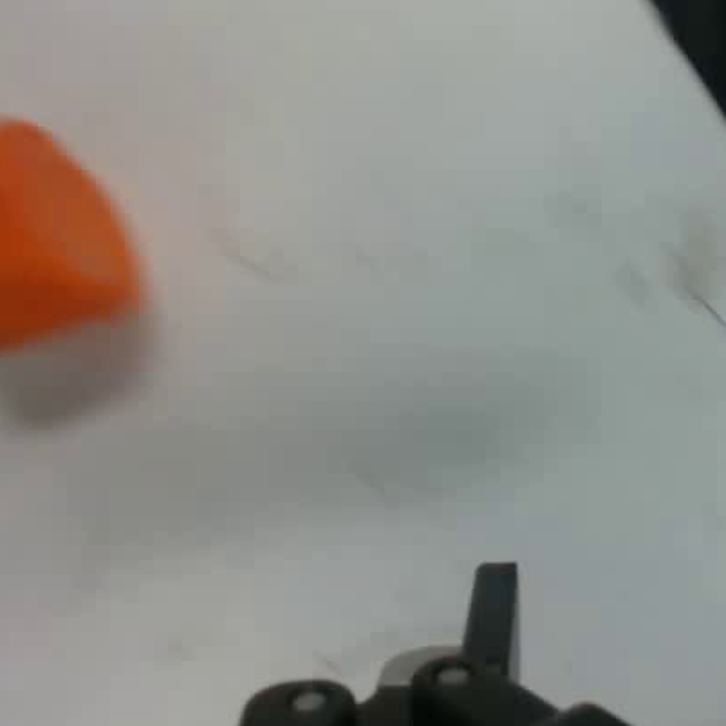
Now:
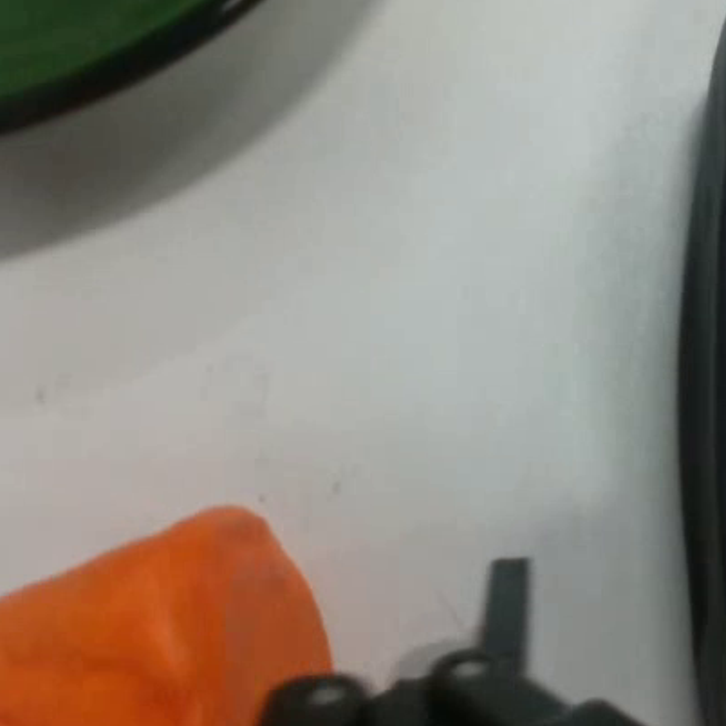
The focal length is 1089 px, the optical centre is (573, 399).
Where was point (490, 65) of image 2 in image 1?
out of view
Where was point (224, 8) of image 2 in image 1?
out of view
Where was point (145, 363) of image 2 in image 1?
out of view
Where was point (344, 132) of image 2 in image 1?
out of view
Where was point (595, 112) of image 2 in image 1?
out of view
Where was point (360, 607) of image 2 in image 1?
[152, 198]
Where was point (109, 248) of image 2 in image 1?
out of view
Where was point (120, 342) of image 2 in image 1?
out of view
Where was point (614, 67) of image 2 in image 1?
out of view
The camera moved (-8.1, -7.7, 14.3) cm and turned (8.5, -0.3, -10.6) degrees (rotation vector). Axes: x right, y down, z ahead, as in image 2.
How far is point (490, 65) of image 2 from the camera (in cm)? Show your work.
Match in image 1: out of view, so can't triangulate
Depth by eye ≈ 23.2 cm
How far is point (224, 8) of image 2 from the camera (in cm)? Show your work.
Match in image 1: out of view, so can't triangulate
Depth by eye ≈ 19.2 cm
